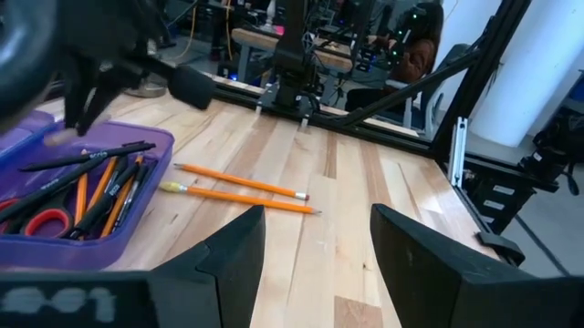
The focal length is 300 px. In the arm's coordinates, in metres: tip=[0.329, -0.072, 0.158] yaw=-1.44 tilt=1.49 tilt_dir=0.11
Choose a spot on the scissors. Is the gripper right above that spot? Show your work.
Scissors: pixel (41, 221)
Spot straight below the gripper: below the picture
Offset right in the picture ≈ -0.208 m
Offset up in the picture ≈ 0.128 m
Picture right, in the arm's axes = (cos(yaw), sin(yaw)) = (cos(-1.44), sin(-1.44)) = (0.130, -0.991)
Picture up, in the arm's axes = (-sin(yaw), cos(yaw)) = (0.991, 0.130)
Move = offset right · picture right + offset up · picture up = -0.208 · (0.130, -0.991) + 0.128 · (0.991, 0.130) = (0.100, 0.223) m
Goal = tip + move = (0.329, -0.072) + (0.100, 0.223) = (0.429, 0.151) m
Length of the move = √(0.100² + 0.223²) = 0.244 m
Lined up (within 0.02 m)? 0.244 ≥ 0.02, so no
